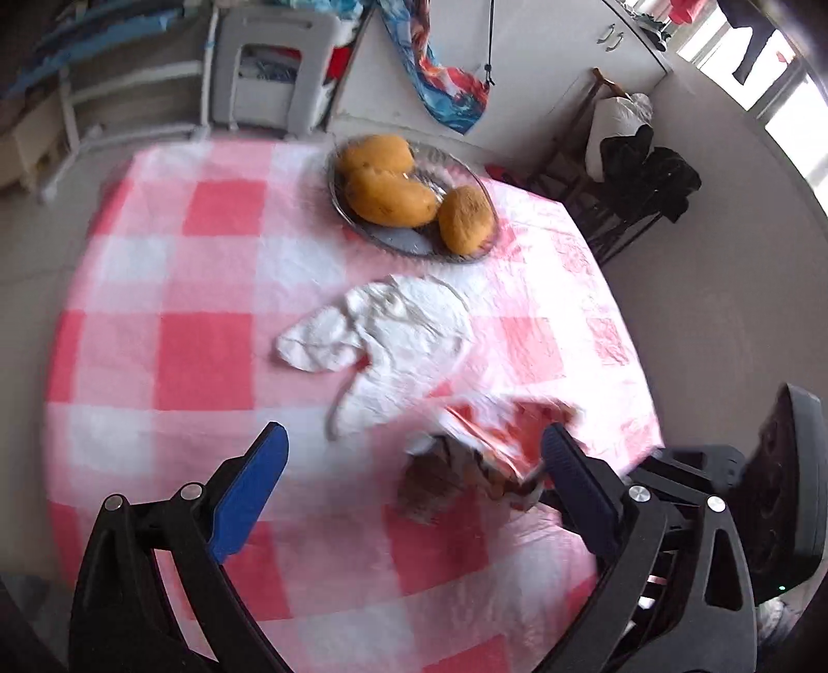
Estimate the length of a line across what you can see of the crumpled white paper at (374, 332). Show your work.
True span ≈ 7.7 cm
Opposite edges: (348, 290), (419, 403)
Span in pixels = √((419 - 348)² + (403 - 290)²) = 133 px
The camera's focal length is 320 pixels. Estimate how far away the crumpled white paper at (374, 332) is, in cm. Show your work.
Distance = focal length × true span / span in pixels = 320 × 7.7 / 133 = 18.5 cm
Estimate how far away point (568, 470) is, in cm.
8.7
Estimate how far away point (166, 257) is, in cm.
14.3
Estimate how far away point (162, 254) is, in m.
0.142
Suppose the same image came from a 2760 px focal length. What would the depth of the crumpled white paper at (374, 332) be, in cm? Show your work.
Distance = focal length × true span / span in pixels = 2760 × 7.7 / 133 = 159.8 cm
